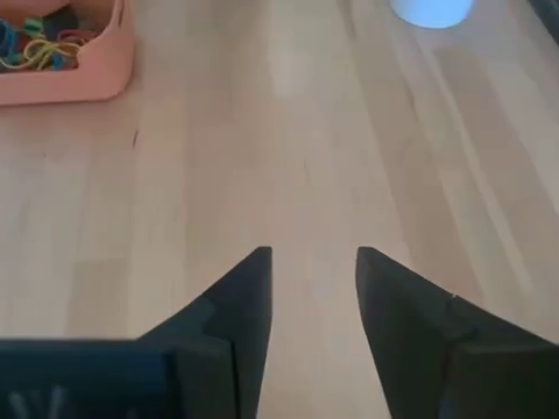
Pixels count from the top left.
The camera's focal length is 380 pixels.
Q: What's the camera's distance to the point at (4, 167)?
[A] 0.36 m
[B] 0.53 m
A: A
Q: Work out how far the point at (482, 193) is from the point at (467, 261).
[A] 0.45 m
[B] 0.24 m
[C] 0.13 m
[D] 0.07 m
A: D
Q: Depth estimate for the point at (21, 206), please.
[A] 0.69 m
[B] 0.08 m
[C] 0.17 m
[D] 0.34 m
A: D
